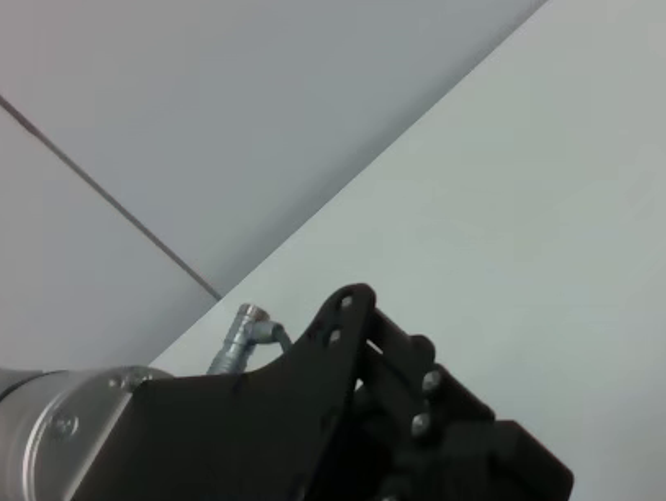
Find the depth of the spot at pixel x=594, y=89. 62.2 cm
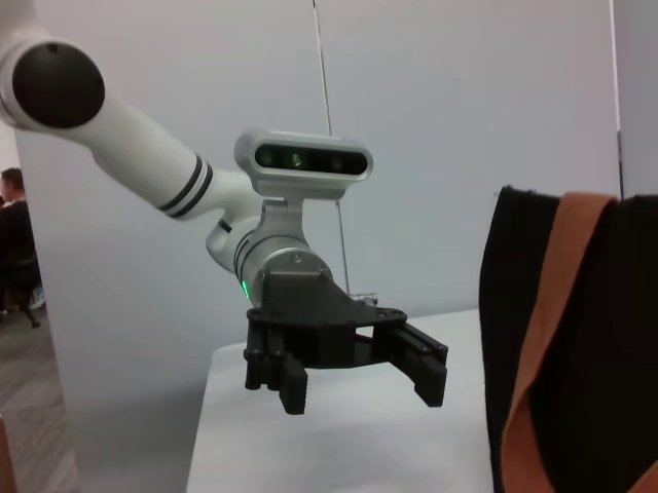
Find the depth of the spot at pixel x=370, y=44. 80.1 cm
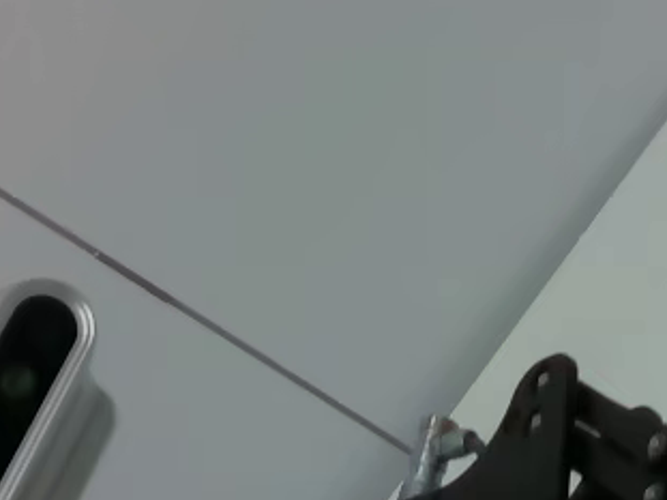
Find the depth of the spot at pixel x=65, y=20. 63.8 cm
